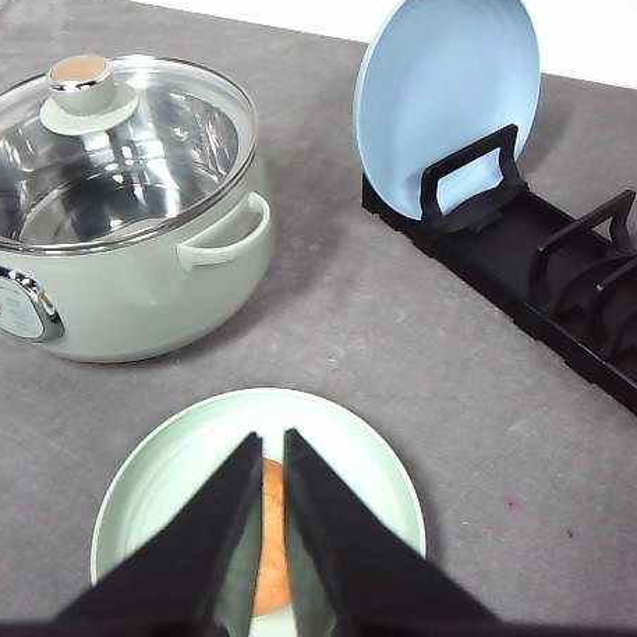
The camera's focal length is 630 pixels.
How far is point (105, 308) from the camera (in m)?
0.428
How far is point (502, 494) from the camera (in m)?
0.414
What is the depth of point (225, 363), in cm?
50.0
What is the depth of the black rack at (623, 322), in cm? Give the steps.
True size ≈ 13.3 cm
Edge pixels: (527, 332), (635, 194)
Size in the image = √((635 - 527)² + (332 - 194)²) = 175 px
Depth = focal length × true size / size in the image = 630 × 13.3 / 175 = 47.9 cm
